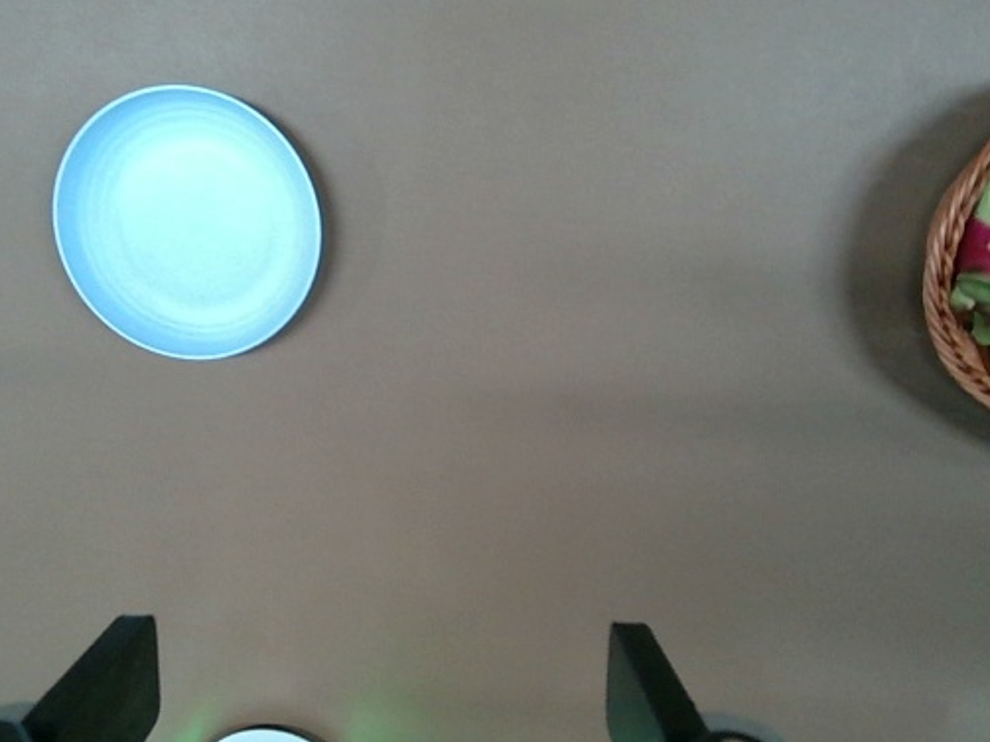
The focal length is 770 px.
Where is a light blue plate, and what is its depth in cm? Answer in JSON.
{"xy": [186, 216], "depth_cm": 57.5}
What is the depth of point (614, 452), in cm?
62.4
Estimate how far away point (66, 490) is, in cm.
65.4
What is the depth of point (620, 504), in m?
0.637
